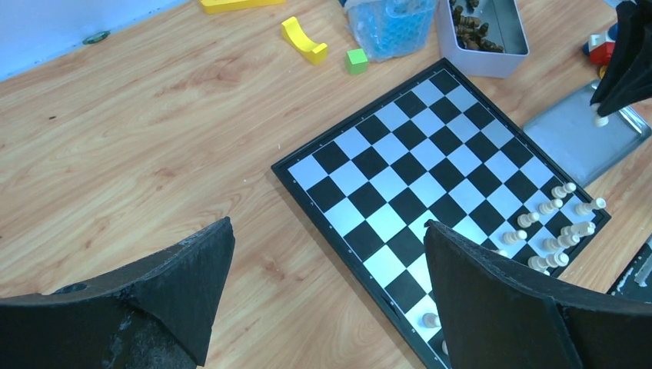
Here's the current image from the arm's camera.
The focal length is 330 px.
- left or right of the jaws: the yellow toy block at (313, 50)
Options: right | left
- left
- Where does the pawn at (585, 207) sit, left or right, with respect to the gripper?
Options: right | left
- right
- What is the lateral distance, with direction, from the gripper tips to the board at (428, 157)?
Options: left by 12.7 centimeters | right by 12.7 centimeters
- right by 12.7 centimeters
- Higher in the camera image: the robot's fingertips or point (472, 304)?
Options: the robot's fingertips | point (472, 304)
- the robot's fingertips
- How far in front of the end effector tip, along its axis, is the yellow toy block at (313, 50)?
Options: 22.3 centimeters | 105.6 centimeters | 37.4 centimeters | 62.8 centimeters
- 37.4 centimeters
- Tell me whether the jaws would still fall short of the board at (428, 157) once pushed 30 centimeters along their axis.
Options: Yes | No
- No
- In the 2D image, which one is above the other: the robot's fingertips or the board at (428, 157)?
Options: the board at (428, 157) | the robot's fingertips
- the board at (428, 157)
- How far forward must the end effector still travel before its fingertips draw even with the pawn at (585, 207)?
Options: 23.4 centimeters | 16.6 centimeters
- 16.6 centimeters
